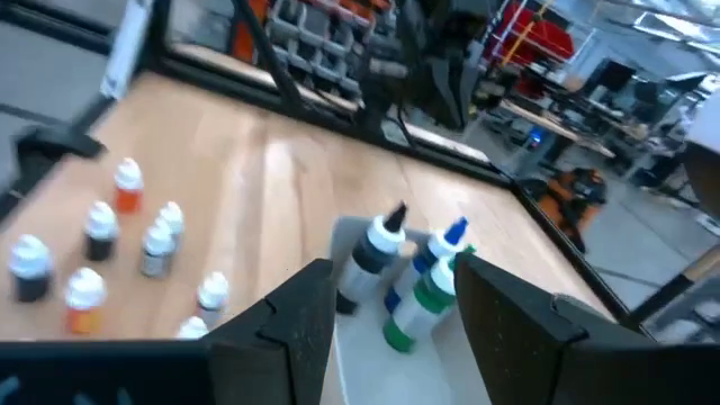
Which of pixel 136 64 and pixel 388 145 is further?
pixel 388 145

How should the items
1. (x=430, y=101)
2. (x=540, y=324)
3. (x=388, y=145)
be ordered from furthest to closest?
(x=388, y=145)
(x=430, y=101)
(x=540, y=324)

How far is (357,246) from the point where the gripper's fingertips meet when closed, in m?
0.190

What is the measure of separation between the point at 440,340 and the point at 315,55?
6.909ft

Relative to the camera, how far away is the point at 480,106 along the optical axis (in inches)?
17.52

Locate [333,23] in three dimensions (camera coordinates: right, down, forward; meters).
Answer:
(-0.161, -1.036, 2.076)

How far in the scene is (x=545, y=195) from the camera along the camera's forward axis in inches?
110.08

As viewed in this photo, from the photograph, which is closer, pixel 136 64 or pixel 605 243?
pixel 136 64

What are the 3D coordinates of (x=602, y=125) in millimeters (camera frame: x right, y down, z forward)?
(2724, -895, 4098)

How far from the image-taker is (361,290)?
12.15 inches

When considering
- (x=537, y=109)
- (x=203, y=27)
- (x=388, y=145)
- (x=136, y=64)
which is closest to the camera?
(x=136, y=64)

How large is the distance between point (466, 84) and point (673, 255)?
4.651m

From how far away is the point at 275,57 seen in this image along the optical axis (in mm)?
550

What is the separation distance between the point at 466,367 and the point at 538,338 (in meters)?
0.271

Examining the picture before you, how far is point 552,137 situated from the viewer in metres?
2.995

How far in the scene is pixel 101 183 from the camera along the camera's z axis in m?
0.329

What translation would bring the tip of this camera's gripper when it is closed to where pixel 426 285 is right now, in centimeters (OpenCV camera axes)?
(4.1, 4.5, 17.8)

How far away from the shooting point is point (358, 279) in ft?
0.988

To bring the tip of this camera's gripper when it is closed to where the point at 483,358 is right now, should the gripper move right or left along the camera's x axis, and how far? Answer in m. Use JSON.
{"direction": "right", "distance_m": 0.019}

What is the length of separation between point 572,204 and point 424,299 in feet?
9.360

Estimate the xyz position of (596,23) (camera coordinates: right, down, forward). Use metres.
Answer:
(2.486, -1.919, 3.823)

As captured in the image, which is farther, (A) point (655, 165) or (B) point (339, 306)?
(A) point (655, 165)

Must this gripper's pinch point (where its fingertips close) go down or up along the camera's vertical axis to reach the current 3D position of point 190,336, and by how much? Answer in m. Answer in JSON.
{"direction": "down", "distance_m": 0.061}

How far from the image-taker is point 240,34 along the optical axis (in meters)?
2.212

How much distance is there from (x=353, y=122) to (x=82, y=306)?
0.508m

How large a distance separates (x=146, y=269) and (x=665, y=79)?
5.294 meters

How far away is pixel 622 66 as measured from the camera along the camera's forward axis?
12.746 ft
